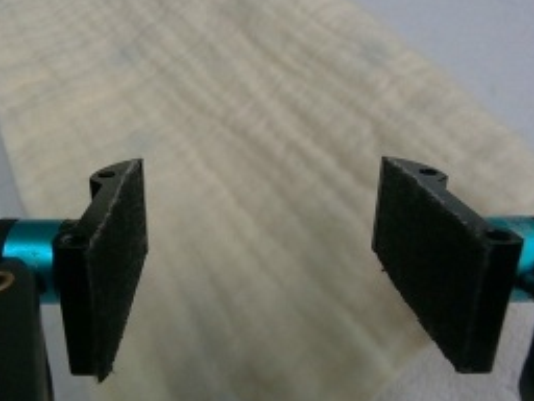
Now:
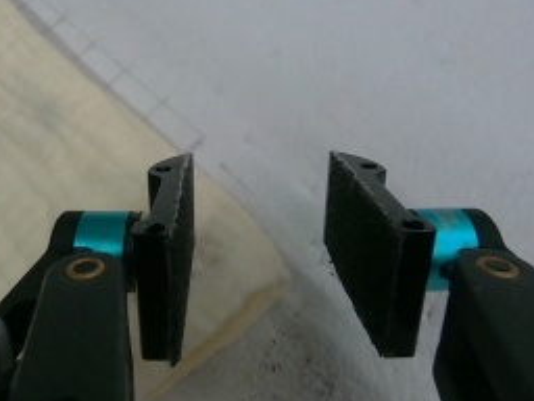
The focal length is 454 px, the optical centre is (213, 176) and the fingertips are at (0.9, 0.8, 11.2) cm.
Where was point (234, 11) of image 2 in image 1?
[500, 32]
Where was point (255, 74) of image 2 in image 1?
[525, 85]
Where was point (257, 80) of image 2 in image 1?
[528, 90]
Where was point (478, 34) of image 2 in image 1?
out of view
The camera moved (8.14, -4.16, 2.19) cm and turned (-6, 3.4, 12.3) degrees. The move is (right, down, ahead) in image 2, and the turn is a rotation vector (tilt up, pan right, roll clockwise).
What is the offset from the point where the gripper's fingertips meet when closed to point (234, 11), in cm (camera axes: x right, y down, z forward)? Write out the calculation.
In image 1: (500, 32)
Lens distortion: small
Without the rotation = (500, 32) rotated by (6, -3.4, -12.3) degrees = (434, -73)
Disparity in x = 434 - 234 = 200 px
Pixels from centre = 434 - 213 = 221 px
Depth = (focal length * move right - pixels from centre * move ahead) / disparity = (454 * 8.14 - 221 * 2.19) / 200 = (3695.56 - 483.99) / 200 = 3211.57 / 200 = 16.1 cm
Right of the camera = (x - centre x) * depth / focal length = (234 - 213) * 16.1 / 454 = 0.7 cm
Down from the camera = (y - centre y) * depth / focal length = (11 - 176) * 16.1 / 454 = -5.9 cm
Offset = (right, down, depth) - fingertips = (0.7, -5.9, 16.1) - (0.9, 0.8, 11.2) = (-0.2, -6.7, 4.9) cm
Is that point where the fingertips would close? no
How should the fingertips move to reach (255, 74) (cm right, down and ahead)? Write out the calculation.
In image 1: (525, 85)
Lens distortion: small
Without the rotation = (525, 85) rotated by (6, -3.4, -12.3) degrees = (466, -23)
Disparity in x = 466 - 255 = 211 px
Pixels from centre = 466 - 213 = 253 px
Depth = (focal length * move right - pixels from centre * move ahead) / disparity = (454 * 8.14 - 253 * 2.19) / 211 = (3695.56 - 554.07) / 211 = 3141.49 / 211 = 14.9 cm
Right of the camera = (x - centre x) * depth / focal length = (255 - 213) * 14.9 / 454 = 1.4 cm
Down from the camera = (y - centre y) * depth / focal length = (74 - 176) * 14.9 / 454 = -3.3 cm
Offset = (right, down, depth) - fingertips = (1.4, -3.3, 14.9) - (0.9, 0.8, 11.2) = (0.5, -4.1, 3.7) cm
Is that point where the fingertips would close? no
